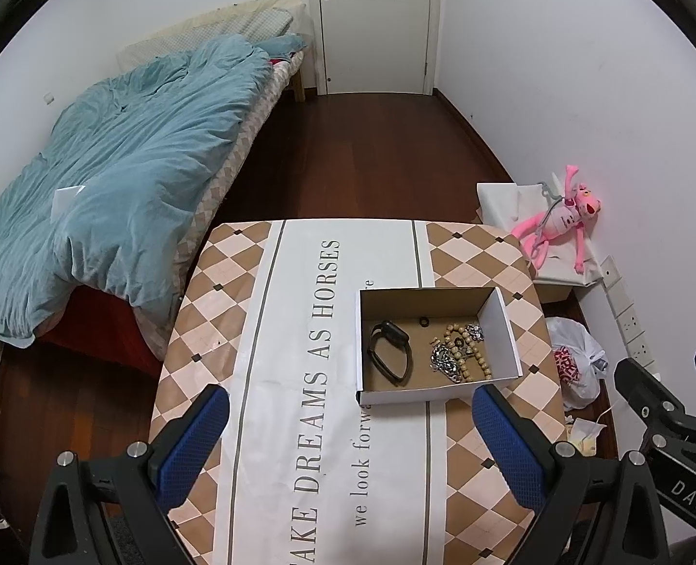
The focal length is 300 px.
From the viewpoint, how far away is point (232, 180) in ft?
2.312

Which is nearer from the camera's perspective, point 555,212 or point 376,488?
point 376,488

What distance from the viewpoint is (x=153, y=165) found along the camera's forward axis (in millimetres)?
436

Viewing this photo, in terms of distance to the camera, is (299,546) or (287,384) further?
(287,384)

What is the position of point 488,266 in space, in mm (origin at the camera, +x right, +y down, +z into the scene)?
(231, -29, 451)

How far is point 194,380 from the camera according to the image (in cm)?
35.1

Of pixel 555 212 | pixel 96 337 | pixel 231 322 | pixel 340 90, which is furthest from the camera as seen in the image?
pixel 340 90

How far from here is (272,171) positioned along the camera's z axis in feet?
4.645

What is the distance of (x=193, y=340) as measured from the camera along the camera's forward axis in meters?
0.386

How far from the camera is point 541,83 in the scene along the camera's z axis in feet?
2.607

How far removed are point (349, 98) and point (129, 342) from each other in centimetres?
227.7

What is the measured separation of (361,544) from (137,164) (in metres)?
0.688

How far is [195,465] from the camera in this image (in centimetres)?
7.4

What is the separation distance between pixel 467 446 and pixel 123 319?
61.0cm

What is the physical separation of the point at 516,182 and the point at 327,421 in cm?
134.9

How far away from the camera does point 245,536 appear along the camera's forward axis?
0.766 feet

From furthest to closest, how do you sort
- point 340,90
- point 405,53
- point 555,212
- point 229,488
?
1. point 340,90
2. point 405,53
3. point 555,212
4. point 229,488

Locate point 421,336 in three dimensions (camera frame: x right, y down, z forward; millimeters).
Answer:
(97, 71, 382)

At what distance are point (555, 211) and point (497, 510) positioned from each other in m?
0.873

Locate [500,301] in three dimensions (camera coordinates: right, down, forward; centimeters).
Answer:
(18.5, 2.2, 32.8)

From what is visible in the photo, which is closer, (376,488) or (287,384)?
(376,488)

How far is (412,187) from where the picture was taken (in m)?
1.311

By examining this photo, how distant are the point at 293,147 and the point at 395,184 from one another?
65.9 cm
